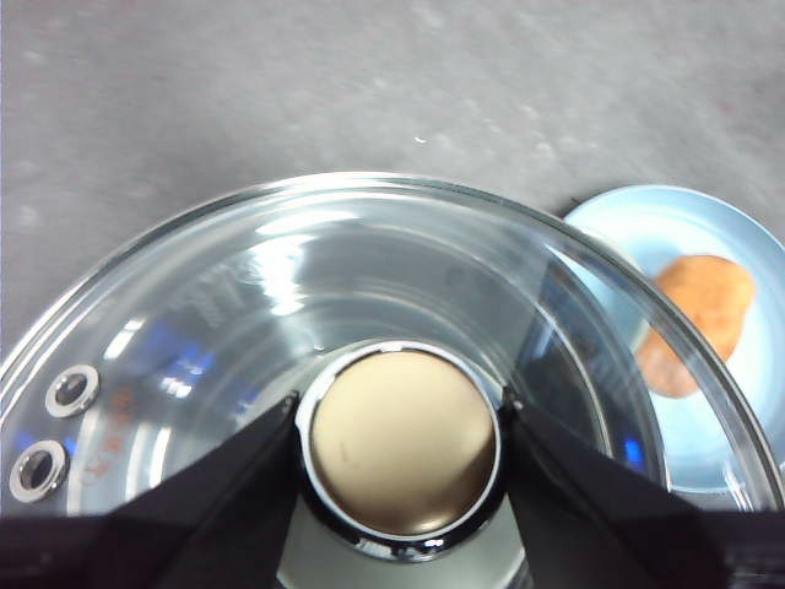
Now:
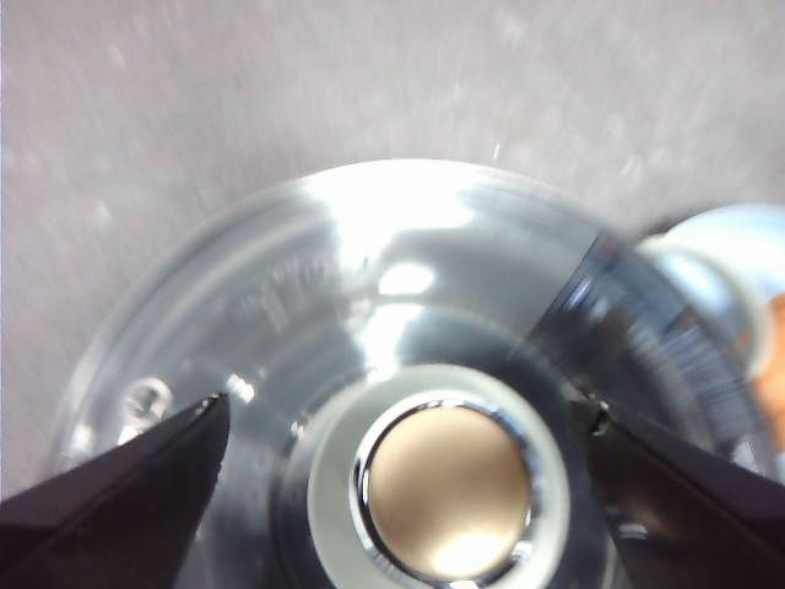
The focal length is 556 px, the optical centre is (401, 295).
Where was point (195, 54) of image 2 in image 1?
[117, 54]
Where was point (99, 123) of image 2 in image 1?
[22, 126]
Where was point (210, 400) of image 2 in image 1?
on the gripper
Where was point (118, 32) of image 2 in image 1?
[37, 35]
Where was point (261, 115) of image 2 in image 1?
[187, 113]
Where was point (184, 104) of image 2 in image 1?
[108, 105]
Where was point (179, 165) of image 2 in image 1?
[106, 165]
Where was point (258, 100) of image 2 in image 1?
[183, 98]
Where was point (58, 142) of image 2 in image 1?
out of view
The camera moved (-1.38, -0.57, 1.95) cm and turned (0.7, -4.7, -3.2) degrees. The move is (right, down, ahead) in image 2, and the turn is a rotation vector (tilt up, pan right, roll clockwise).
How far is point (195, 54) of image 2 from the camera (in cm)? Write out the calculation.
Match in image 1: (117, 54)
Lens distortion: small
Corrected for the turn = (117, 54) rotated by (-0.7, 4.7, 3.2) degrees = (186, 57)
Disparity in x = 186 - 195 = -9 px, too small to triangulate
Depth ≈ 41.1 cm
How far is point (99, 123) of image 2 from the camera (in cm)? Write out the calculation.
Match in image 1: (22, 126)
Lens distortion: small
Corrected for the turn = (22, 126) rotated by (-0.7, 4.7, 3.2) degrees = (96, 123)
Disparity in x = 96 - 99 = -3 px, too small to triangulate
Depth ≈ 38.7 cm
